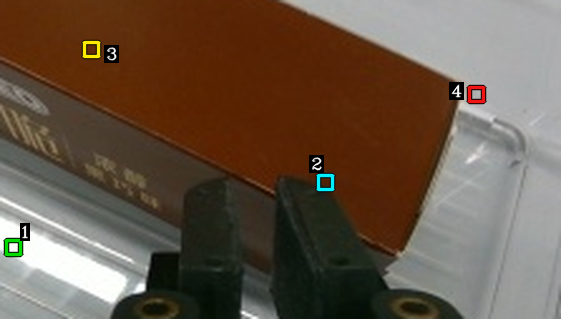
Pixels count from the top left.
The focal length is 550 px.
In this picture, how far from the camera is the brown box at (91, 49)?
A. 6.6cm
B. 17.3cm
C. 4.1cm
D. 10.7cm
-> D
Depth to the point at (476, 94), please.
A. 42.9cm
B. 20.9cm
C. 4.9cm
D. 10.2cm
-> B
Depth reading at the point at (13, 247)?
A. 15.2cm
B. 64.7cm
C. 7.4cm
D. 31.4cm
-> A
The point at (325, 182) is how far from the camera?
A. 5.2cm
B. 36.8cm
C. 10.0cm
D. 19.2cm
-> C
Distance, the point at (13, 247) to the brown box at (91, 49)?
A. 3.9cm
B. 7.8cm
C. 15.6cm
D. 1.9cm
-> B
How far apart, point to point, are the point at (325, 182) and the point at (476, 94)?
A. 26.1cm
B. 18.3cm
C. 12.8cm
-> C
